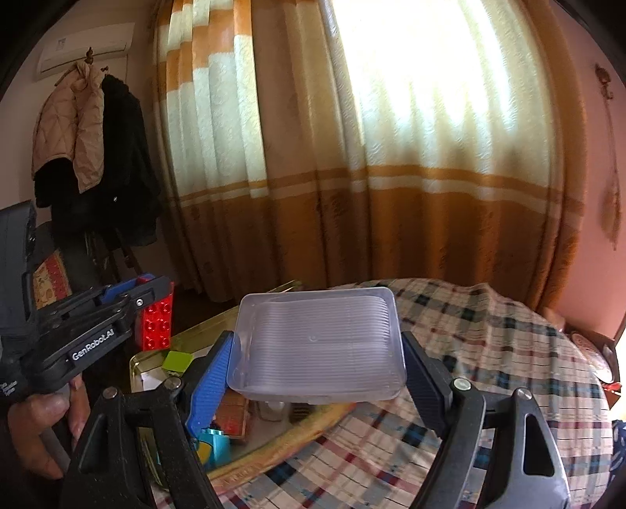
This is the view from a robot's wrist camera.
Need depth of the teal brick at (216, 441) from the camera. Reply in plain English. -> The z-distance from the camera to the teal brick at (216, 441) is 6 inches.
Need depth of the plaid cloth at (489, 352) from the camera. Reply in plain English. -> The z-distance from the camera to the plaid cloth at (489, 352) is 9 inches.
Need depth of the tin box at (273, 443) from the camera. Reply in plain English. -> The z-distance from the camera to the tin box at (273, 443) is 6 inches.
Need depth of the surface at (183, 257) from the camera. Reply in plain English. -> The z-distance from the camera to the surface at (183, 257) is 58 inches.
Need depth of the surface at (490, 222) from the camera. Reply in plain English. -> The z-distance from the camera to the surface at (490, 222) is 18 inches.
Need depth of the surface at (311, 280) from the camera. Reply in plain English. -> The z-distance from the camera to the surface at (311, 280) is 33 inches.
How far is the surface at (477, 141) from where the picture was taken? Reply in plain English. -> The surface at (477, 141) lies at roughly 16 inches from the camera.
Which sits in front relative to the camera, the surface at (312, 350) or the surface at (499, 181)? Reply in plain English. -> Looking at the surface at (312, 350) and the surface at (499, 181), the camera sits closer to the surface at (312, 350).
